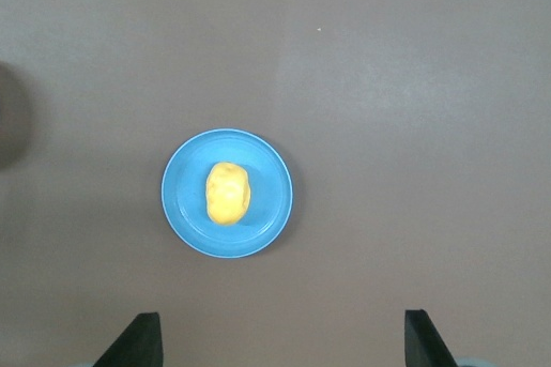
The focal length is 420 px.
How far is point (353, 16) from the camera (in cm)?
61.4
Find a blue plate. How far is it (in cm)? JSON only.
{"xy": [224, 144], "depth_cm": 62.9}
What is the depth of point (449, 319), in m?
0.669
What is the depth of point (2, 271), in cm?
66.4
